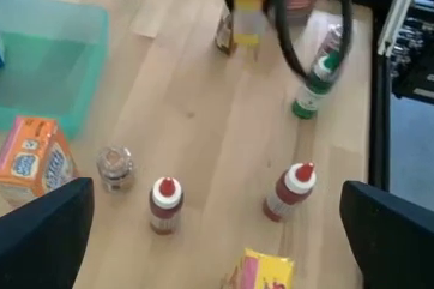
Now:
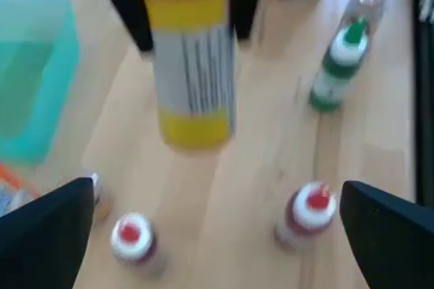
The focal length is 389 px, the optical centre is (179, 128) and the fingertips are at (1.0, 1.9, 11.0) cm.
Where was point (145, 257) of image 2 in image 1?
[175, 208]
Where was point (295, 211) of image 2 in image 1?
[285, 182]
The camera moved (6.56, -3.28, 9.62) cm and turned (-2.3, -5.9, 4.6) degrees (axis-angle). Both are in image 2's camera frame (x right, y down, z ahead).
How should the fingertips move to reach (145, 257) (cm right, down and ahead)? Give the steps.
Same point in image 1: (175, 208)
Lens distortion: small
Corrected for the turn = (175, 208) rotated by (2.3, 5.9, -4.6) degrees = (221, 191)
Parallax in x = 221 - 145 = 76 px
Pixels from centre = 221 - 179 = 42 px
Depth = (focal length × move right - pixels from centre × move ahead) / parallax = (389 × 6.56 - 42 × 9.62) / 76 = (2551.84 - 404.04) / 76 = 2147.8 / 76 = 28.3 cm
Right of the camera = (x - centre x) × depth / focal length = (145 - 179) × 28.3 / 389 = -2.5 cm
Down from the camera = (y - centre y) × depth / focal length = (257 - 128) × 28.3 / 389 = 9.4 cm
Offset = (right, down, depth) - fingertips = (-2.5, 9.4, 28.3) - (1.0, 1.9, 11.0) = (-3.5, 7.5, 17.3) cm
Would closing now pinch that exact spot? no
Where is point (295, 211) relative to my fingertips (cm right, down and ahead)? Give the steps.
Same point in image 1: (285, 182)
Lens distortion: small
Corrected for the turn = (285, 182) rotated by (2.3, 5.9, -4.6) degrees = (332, 157)
Parallax in y = 157 - 211 = -54 px
Pixels from centre = 157 - 128 = 29 px
Depth = (focal length × move down - pixels from centre × move ahead) / parallax = (389 × (-3.28) - 29 × 9.62) / (-54) = (-1275.92 - 278.98) / (-54) = -1554.9 / (-54) = 28.8 cm
Right of the camera = (x - centre x) × depth / focal length = (295 - 179) × 28.8 / 389 = 8.6 cm
Down from the camera = (y - centre y) × depth / focal length = (211 - 128) × 28.8 / 389 = 6.1 cm
Offset = (right, down, depth) - fingertips = (8.6, 6.1, 28.8) - (1.0, 1.9, 11.0) = (7.6, 4.2, 17.8) cm
Would closing now pinch that exact spot? no
